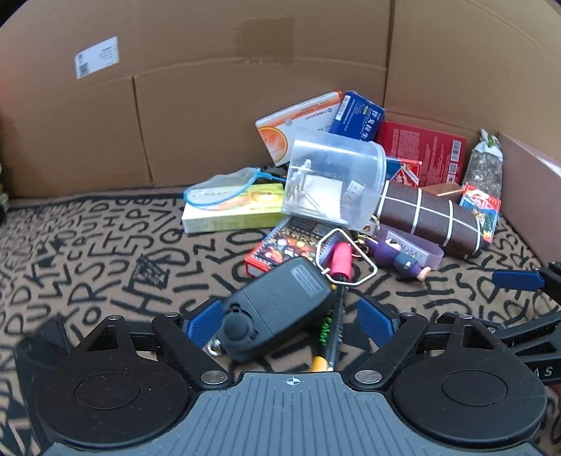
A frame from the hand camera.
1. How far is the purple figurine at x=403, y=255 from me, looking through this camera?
22.5cm
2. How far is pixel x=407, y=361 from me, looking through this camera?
6.7cm
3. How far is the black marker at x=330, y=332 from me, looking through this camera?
17.4cm
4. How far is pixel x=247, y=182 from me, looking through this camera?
30.2cm
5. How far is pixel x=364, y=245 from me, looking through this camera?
26.2cm
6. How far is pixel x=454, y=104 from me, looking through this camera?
30.0cm
